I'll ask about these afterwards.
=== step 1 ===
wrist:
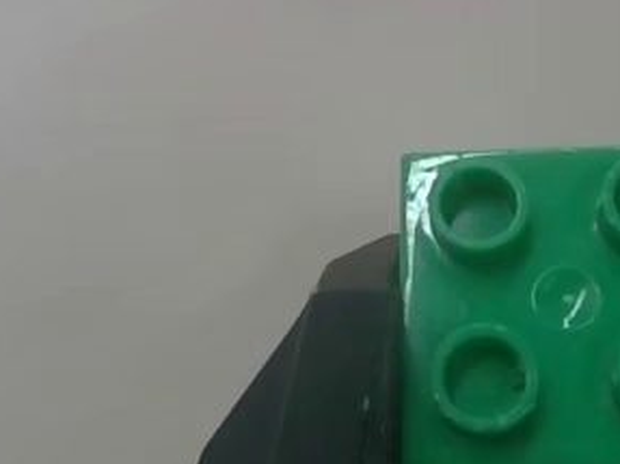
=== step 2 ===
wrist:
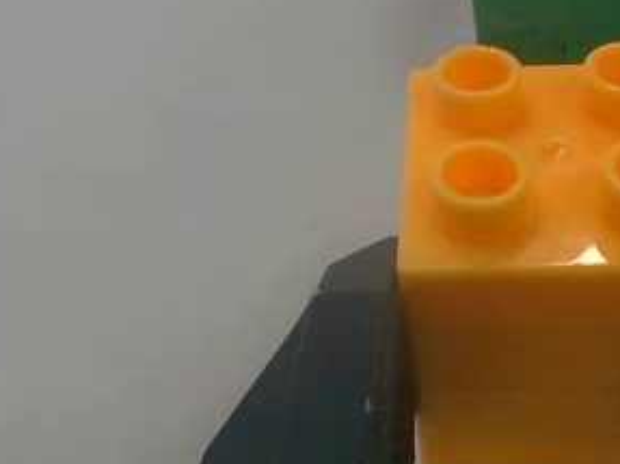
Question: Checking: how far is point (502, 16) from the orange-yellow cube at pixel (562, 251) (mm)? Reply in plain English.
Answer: Estimated: 92 mm.

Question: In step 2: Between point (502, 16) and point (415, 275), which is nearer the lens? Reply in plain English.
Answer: Point (415, 275).

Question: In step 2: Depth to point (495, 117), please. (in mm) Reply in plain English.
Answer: Looks like 88 mm.

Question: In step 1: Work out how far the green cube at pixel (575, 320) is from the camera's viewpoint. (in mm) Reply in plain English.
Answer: The camera is 76 mm from the green cube at pixel (575, 320).

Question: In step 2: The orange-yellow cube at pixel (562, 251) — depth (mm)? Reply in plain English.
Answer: It's 77 mm away.

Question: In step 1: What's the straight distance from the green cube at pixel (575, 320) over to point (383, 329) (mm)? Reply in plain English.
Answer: I'd say 18 mm.

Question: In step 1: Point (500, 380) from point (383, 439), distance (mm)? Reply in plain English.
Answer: About 13 mm.

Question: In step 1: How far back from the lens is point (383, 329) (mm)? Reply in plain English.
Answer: Estimated at 72 mm.

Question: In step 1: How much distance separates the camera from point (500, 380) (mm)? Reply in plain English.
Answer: It's 76 mm away.

